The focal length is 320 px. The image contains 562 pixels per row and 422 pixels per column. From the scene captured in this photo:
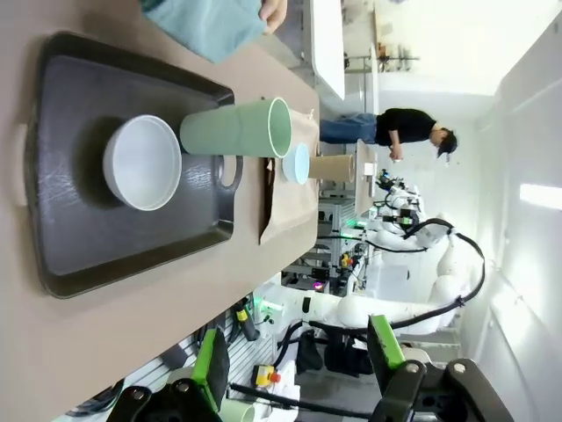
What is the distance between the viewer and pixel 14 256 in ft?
0.84

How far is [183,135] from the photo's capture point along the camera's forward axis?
0.51 m

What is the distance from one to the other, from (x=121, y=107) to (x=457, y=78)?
213.45 inches

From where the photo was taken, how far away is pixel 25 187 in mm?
265

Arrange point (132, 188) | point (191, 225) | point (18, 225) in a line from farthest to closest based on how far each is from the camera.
1. point (191, 225)
2. point (132, 188)
3. point (18, 225)

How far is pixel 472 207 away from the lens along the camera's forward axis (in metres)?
5.00

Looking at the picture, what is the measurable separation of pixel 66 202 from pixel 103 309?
0.17 m

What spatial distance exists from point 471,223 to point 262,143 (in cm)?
583.6

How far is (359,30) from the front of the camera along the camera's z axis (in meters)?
4.43

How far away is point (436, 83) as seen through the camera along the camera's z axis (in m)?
4.39

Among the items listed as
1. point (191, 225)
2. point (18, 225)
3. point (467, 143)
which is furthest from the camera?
point (467, 143)

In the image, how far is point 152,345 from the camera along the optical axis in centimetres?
50.9

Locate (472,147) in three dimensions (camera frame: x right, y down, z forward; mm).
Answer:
(3512, -1258, 4839)

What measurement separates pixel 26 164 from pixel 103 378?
12.85 inches

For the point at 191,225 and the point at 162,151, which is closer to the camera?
the point at 162,151

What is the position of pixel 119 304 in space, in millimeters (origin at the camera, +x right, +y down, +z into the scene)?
(-239, 133, 437)

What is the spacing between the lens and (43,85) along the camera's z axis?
0.865 feet

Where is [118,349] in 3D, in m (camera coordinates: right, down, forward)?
(-0.248, 0.208, 0.432)

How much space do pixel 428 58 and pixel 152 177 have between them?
530.6 cm

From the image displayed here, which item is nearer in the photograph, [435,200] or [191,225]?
[191,225]

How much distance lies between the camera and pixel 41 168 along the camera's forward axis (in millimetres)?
283

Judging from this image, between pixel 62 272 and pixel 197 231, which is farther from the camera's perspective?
pixel 197 231
